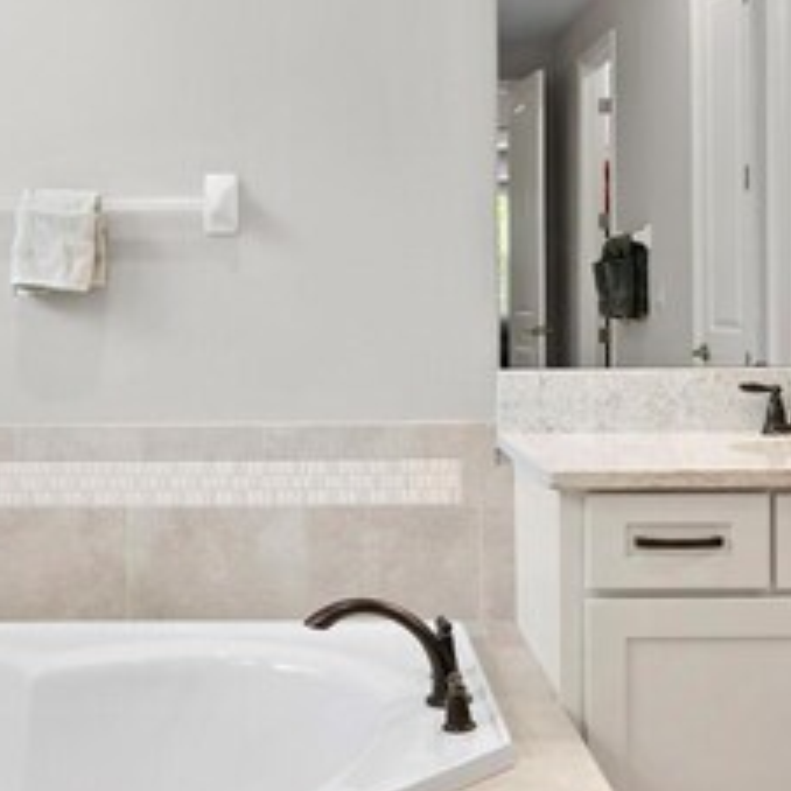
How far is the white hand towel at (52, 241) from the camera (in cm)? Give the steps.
Edges: (58, 189), (58, 294)
True span ~ 19.4 cm
Apparent span = 294 - 189 = 105 px
Focal length ~ 1360 px
Distance = focal length * true span / apparent span = 1360 * 19.4 / 105 = 251.3 cm
